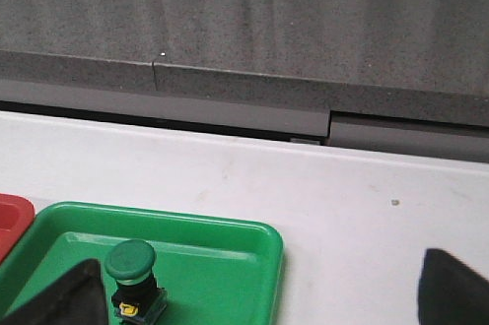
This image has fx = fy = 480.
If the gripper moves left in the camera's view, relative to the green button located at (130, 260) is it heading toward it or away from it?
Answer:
toward it
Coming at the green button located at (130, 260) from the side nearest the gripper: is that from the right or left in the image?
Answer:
right
